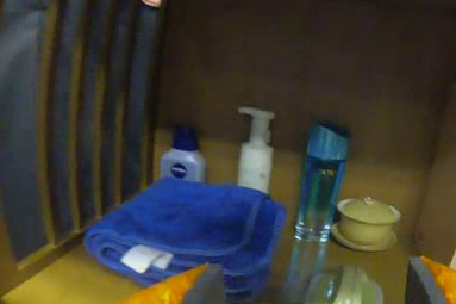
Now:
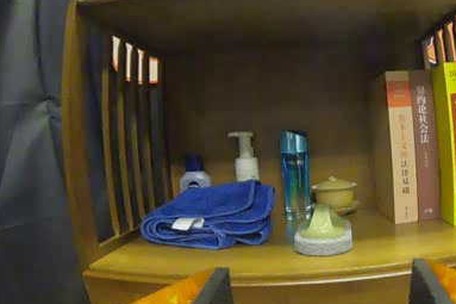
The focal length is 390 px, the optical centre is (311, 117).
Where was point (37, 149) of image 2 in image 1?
[18, 66]
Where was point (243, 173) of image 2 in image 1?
[249, 170]
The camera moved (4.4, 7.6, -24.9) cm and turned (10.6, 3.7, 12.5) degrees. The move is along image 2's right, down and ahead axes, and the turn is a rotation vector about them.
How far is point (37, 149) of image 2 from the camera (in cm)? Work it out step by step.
Same point in image 1: (18, 66)
Lens distortion: too large to triangulate
Depth by eye ≈ 97.3 cm
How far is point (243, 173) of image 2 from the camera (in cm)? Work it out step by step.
Same point in image 1: (249, 170)
Lens distortion: too large to triangulate
Depth by eye ≈ 75.1 cm
